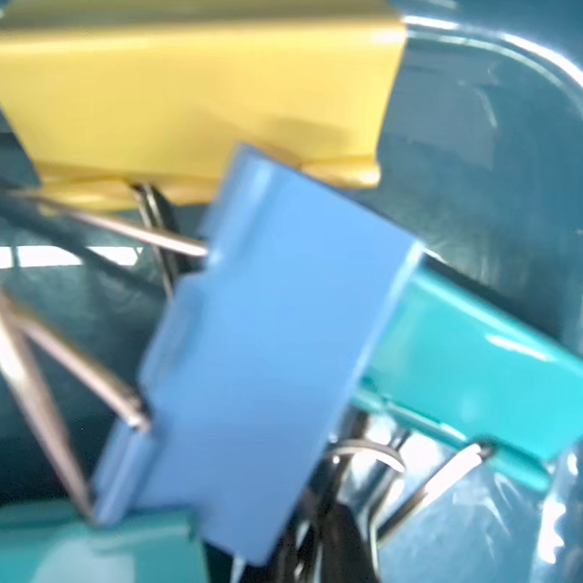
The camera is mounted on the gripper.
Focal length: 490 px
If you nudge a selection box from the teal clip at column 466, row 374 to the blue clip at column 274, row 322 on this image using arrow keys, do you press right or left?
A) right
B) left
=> B)
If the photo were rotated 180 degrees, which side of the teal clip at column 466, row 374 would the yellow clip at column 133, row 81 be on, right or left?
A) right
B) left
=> A)
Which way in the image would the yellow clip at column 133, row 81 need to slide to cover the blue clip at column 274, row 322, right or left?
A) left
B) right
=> B)
